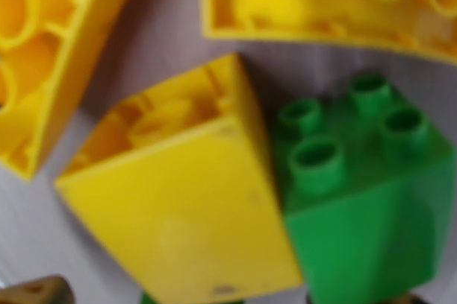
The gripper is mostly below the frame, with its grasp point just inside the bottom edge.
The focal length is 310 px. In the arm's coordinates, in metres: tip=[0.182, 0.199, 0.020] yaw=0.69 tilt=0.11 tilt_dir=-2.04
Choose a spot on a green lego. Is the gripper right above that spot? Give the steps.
Green lego: pixel (367, 169)
Where the gripper would land: (200, 297)
Offset right in the image ≈ 0.027 m
Offset up in the image ≈ 0.062 m
Image right, in the arm's axes = (cos(yaw), sin(yaw)) = (cos(0.69), sin(0.69)) = (0.771, 0.637)
Image up, in the arm's axes = (-sin(yaw), cos(yaw)) = (-0.637, 0.771)
Move = offset right × image right + offset up × image up = 0.027 × (0.771, 0.637) + 0.062 × (-0.637, 0.771) = (-0.019, 0.065) m
Goal = tip + move = (0.182, 0.199) + (-0.019, 0.065) = (0.163, 0.264) m
Distance to move = √((-0.019)² + 0.065²) = 0.068 m
Lined up (within 0.02 m)? 0.068 ≥ 0.02, so no
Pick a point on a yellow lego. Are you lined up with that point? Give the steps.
Yellow lego: pixel (170, 183)
Where the gripper would land: (200, 297)
Offset right in the image ≈ -0.003 m
Offset up in the image ≈ 0.061 m
Image right, in the arm's axes = (cos(yaw), sin(yaw)) = (cos(0.69), sin(0.69)) = (0.771, 0.637)
Image up, in the arm's axes = (-sin(yaw), cos(yaw)) = (-0.637, 0.771)
Move = offset right × image right + offset up × image up = -0.003 × (0.771, 0.637) + 0.061 × (-0.637, 0.771) = (-0.041, 0.045) m
Goal = tip + move = (0.182, 0.199) + (-0.041, 0.045) = (0.141, 0.244) m
Distance to move = √((-0.041)² + 0.045²) = 0.061 m
Lined up (within 0.02 m)? 0.061 ≥ 0.02, so no
